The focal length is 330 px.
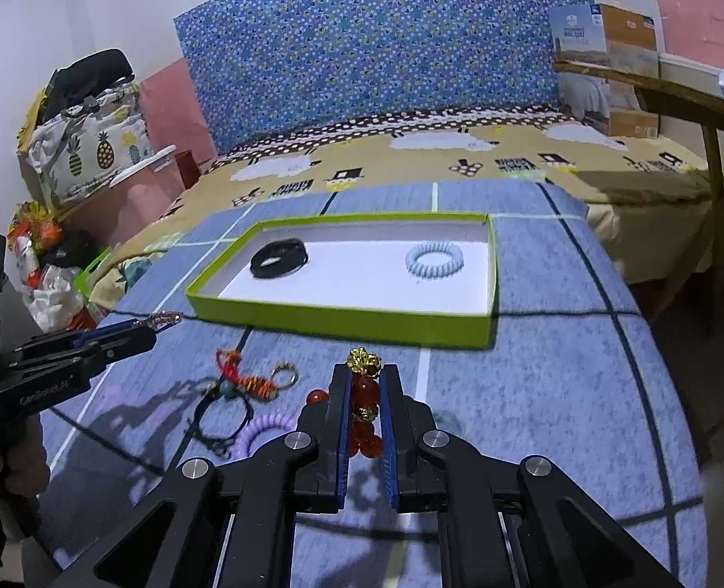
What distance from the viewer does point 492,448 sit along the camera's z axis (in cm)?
16.5

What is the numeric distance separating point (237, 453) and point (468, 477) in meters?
0.17

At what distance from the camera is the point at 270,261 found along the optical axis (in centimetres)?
36.8

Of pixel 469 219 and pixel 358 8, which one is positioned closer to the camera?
pixel 469 219

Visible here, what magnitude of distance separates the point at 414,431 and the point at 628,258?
0.70 meters

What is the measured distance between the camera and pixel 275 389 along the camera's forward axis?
227 millimetres

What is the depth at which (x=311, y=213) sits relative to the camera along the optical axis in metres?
0.47

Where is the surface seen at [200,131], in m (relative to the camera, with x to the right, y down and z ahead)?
(-0.820, -0.820, 1.393)

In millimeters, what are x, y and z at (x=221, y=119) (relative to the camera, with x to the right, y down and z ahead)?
(-696, -859, 1374)

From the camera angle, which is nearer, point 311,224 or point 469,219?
point 469,219

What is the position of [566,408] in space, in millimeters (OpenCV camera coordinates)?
(128, 71, 170)

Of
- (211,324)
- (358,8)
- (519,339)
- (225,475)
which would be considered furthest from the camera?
(358,8)

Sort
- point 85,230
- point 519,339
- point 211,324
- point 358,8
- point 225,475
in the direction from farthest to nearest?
point 358,8 → point 85,230 → point 211,324 → point 519,339 → point 225,475

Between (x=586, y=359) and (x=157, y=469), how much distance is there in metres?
0.31

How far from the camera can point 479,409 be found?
7.36 inches

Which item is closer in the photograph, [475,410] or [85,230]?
[475,410]

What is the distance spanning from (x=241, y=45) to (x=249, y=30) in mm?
78

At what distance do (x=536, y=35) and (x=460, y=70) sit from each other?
1.369 feet

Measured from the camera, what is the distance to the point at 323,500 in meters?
0.06

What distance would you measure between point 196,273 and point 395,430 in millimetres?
403

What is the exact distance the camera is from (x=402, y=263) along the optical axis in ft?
1.06

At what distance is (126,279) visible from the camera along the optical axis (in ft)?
2.25

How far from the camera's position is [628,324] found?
0.20 meters
